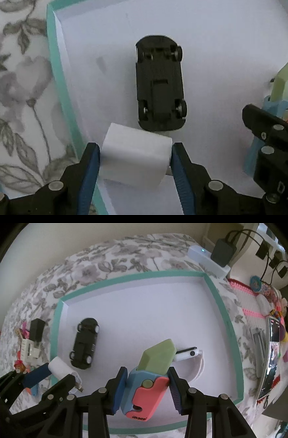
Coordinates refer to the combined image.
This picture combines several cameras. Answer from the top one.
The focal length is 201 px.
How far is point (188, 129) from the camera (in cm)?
15.7
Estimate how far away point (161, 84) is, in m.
0.138
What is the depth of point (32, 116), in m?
0.161
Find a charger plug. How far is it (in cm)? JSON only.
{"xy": [135, 159], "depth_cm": 10.5}
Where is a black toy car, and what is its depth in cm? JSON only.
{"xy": [160, 82], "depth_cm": 14.0}
